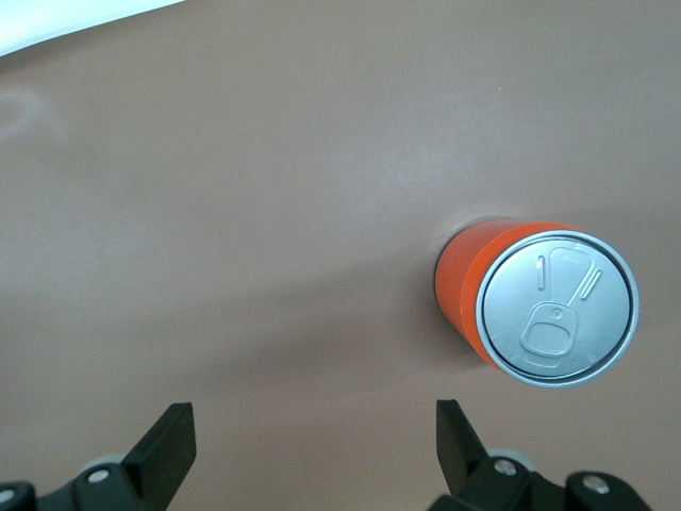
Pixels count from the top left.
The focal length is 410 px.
- Please report the distance between the fingertips and the big orange-red can at (537, 305).
a: 202 mm
b: 335 mm
- b
